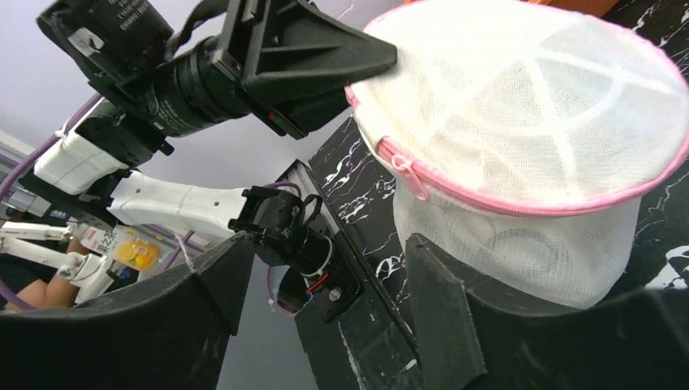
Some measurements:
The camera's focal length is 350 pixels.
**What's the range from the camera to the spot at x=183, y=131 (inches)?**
11.0

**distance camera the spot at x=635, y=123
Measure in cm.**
13.0

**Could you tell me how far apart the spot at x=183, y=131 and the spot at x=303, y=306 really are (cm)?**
30.8

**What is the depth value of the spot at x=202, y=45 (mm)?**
235

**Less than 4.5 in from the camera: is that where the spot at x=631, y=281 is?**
nope

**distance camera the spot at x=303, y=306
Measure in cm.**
49.8

